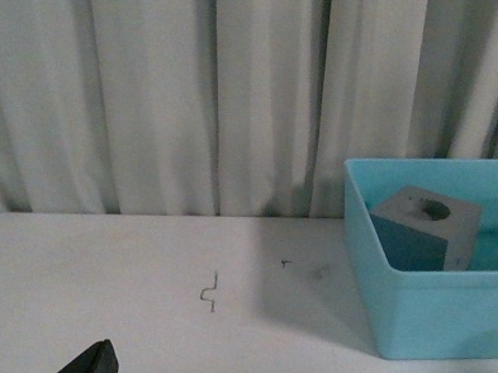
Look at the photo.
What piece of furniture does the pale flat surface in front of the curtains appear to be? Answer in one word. Table
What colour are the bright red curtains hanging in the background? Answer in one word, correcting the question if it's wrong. Grey
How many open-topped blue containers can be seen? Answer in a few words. Just one
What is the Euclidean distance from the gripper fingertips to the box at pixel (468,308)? 36.1 cm
